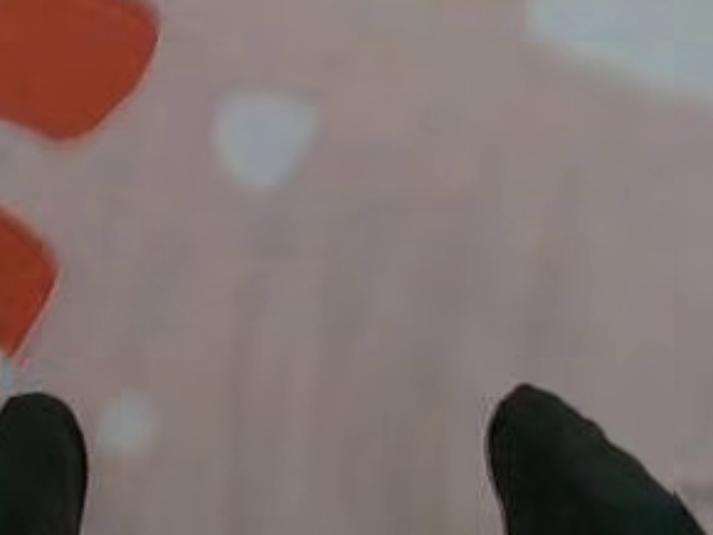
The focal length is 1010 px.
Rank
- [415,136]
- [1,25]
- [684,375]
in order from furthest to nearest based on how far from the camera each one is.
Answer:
[1,25] > [415,136] > [684,375]

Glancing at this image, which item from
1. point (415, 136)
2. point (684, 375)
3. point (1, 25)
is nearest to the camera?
point (684, 375)

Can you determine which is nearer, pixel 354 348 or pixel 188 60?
pixel 354 348

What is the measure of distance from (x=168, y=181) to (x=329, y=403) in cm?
6.4

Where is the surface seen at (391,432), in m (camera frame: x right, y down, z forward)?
(0.005, 0.027, 0.165)

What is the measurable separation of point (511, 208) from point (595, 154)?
0.056 feet

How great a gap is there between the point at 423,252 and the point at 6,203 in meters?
0.097

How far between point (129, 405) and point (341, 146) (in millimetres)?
65

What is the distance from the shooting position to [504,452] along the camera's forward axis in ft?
0.340

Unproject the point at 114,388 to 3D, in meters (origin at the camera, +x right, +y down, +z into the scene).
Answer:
(-0.045, 0.023, 0.183)

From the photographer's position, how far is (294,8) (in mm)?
229

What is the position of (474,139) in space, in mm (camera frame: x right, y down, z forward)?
(21, -24, 194)

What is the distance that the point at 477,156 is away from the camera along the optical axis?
191 mm

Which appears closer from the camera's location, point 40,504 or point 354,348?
point 40,504

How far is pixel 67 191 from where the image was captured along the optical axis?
0.213 meters

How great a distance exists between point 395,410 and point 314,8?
0.102 m

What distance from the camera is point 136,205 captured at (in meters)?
0.204

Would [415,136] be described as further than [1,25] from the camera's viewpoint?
No

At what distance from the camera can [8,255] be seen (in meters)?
0.211

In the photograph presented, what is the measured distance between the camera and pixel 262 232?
192 millimetres

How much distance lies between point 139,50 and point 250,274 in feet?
0.241

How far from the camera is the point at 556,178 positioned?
0.184 metres

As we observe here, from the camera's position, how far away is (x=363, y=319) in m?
0.177
